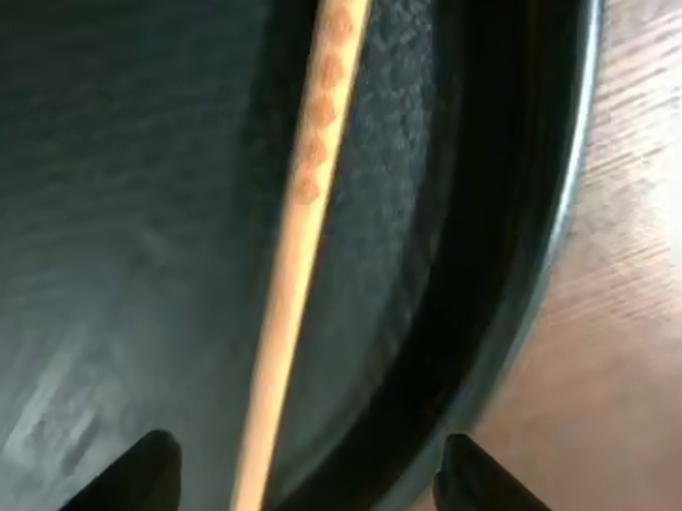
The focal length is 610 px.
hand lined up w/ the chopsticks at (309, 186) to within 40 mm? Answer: yes
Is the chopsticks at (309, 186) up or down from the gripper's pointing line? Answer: up
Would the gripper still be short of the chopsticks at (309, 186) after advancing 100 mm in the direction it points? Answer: no
